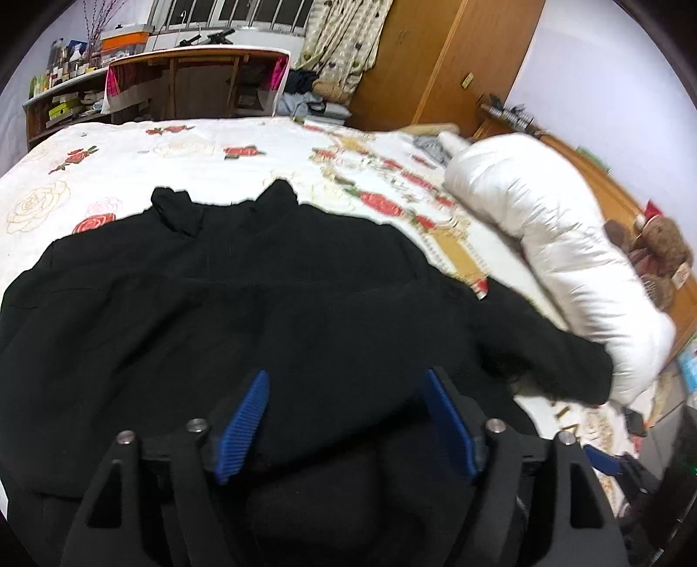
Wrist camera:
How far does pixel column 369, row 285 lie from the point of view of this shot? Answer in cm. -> 28.3 centimetres
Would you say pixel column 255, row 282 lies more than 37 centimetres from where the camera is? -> nope
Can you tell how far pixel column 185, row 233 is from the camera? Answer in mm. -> 242 millimetres
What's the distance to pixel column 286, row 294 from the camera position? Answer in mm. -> 214 millimetres
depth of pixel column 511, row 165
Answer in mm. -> 549 millimetres
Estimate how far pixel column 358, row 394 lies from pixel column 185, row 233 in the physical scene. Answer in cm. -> 23.4 centimetres
